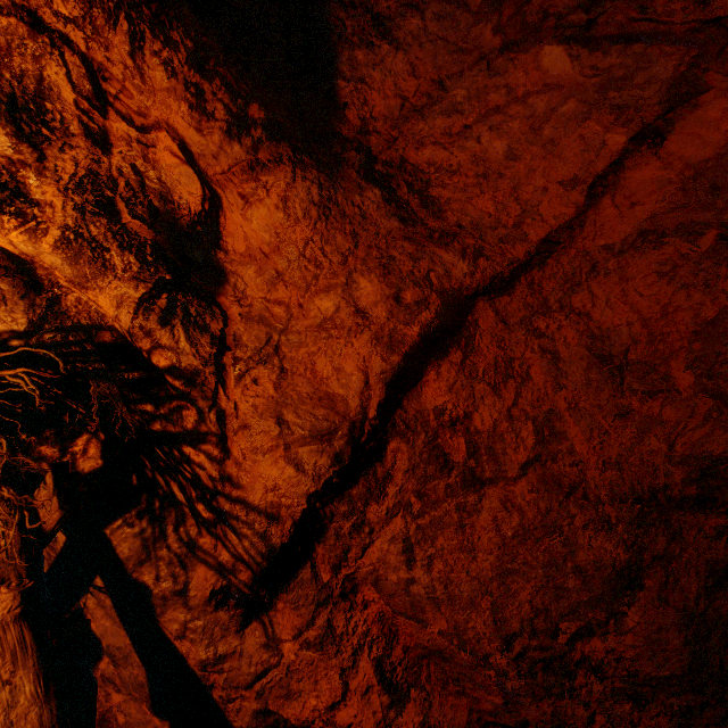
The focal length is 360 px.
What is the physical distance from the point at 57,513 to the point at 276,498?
112 centimetres

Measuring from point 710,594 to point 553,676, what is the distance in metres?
0.65

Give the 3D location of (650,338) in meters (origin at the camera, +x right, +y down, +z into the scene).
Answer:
(1.13, -0.10, 1.43)

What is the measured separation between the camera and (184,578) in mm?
1891

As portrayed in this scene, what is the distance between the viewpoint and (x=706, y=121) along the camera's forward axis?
134 centimetres

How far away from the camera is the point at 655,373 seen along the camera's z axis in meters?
1.42

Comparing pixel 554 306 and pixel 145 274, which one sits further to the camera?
pixel 145 274

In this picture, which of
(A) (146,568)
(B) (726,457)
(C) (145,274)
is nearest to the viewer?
(B) (726,457)

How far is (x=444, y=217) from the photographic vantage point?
1.69 m

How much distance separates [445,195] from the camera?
67.3 inches

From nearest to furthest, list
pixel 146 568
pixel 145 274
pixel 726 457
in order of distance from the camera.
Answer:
pixel 726 457
pixel 145 274
pixel 146 568

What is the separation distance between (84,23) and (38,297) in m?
1.14

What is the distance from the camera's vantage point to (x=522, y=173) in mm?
1606

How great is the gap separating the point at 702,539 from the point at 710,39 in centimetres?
186

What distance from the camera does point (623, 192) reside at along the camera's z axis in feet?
4.82

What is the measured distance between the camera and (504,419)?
145 centimetres

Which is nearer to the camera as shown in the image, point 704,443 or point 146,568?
point 704,443

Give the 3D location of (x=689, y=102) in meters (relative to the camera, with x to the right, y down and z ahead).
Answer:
(1.21, -0.97, 1.35)

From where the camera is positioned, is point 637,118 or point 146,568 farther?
point 146,568

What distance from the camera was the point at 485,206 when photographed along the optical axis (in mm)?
1656

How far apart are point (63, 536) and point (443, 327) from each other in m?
2.70

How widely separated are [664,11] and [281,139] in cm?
158

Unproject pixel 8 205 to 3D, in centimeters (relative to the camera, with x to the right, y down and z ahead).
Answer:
(-147, -66, 151)
